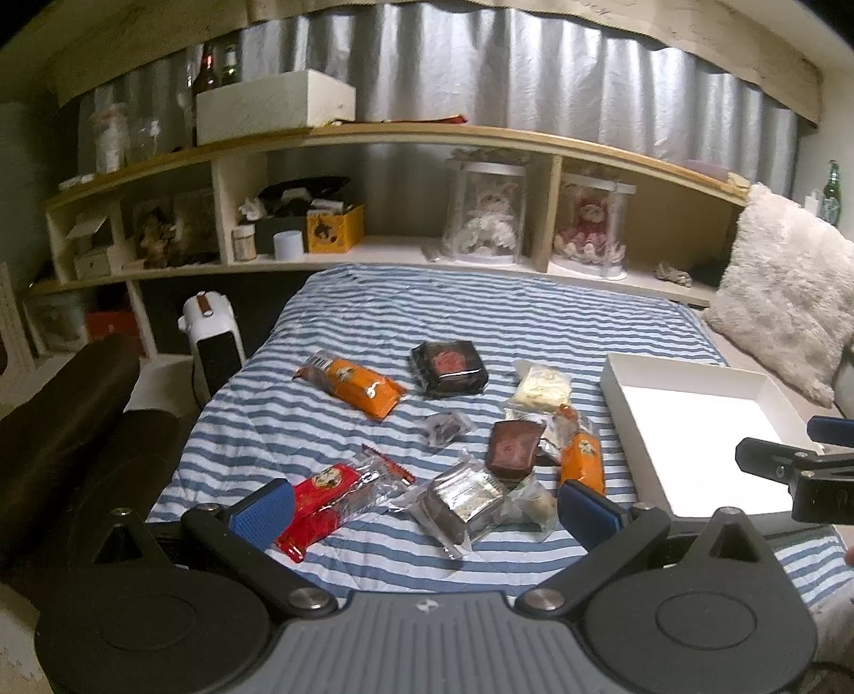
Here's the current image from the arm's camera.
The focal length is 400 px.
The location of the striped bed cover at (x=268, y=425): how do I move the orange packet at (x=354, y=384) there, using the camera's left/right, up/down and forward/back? 8.4 centimetres left / 4.2 centimetres down / 4.3 centimetres back
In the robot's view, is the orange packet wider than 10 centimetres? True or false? false
